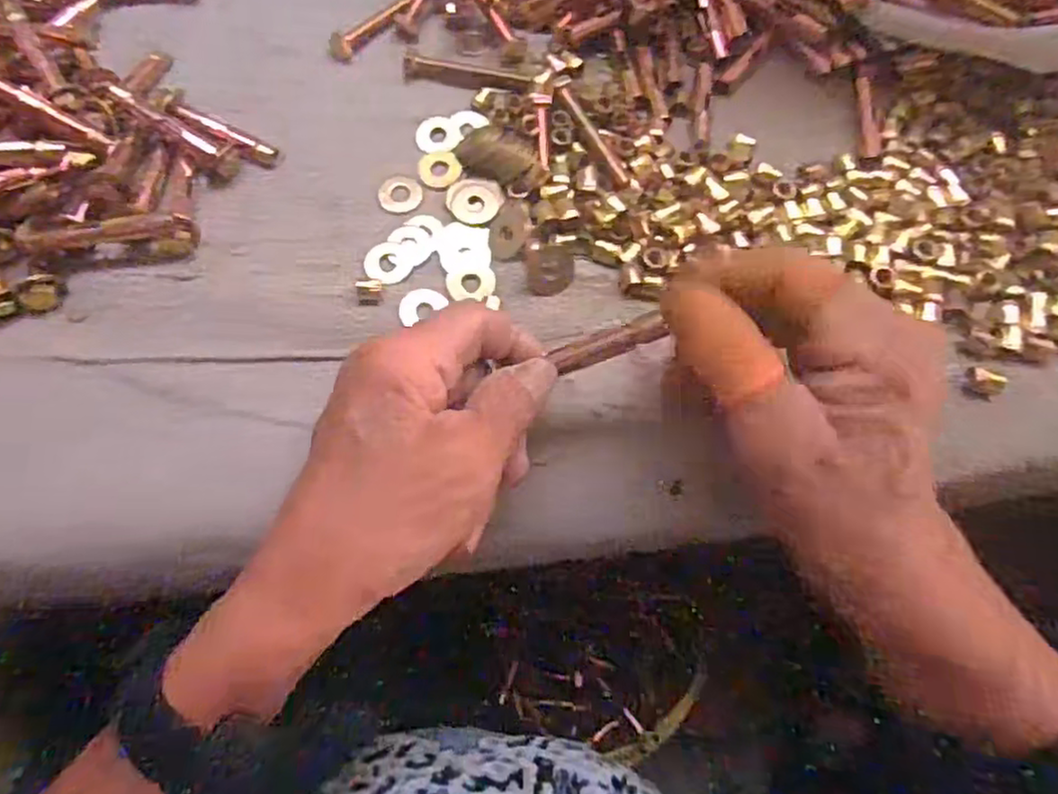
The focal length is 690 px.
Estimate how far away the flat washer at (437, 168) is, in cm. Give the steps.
Endpoints: (416, 171), (462, 171)
True span ≈ 2.2 cm
Span in pixels = 462 - 416 = 46 px
Distance from the camera = focal length × true span / span in pixels = 690 × 2.2 / 46 = 33.0 cm
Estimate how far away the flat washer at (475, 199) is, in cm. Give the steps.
Endpoints: (444, 202), (504, 202)
True span ≈ 2.7 cm
Span in pixels = 504 - 444 = 60 px
Distance from the camera = focal length × true span / span in pixels = 690 × 2.7 / 60 = 31.1 cm
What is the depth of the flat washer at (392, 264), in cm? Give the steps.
Endpoints: (363, 263), (414, 263)
True span ≈ 2.3 cm
Span in pixels = 414 - 363 = 51 px
Distance from the camera = focal length × true span / span in pixels = 690 × 2.3 / 51 = 31.1 cm
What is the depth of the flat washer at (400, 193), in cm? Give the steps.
Endpoints: (376, 196), (424, 196)
True span ≈ 2.2 cm
Span in pixels = 424 - 376 = 48 px
Distance from the camera = focal length × true span / span in pixels = 690 × 2.2 / 48 = 31.6 cm
